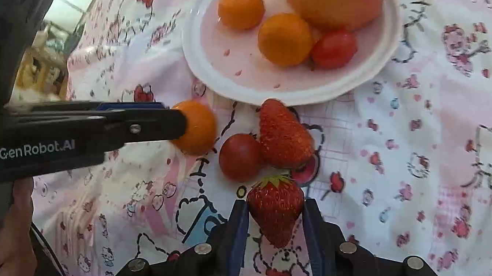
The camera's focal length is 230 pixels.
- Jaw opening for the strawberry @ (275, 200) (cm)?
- 3 centimeters
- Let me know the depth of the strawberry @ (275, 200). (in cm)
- 12 centimeters
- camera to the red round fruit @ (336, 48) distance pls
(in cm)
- 15 centimeters
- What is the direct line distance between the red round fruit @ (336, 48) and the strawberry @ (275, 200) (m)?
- 0.12 meters
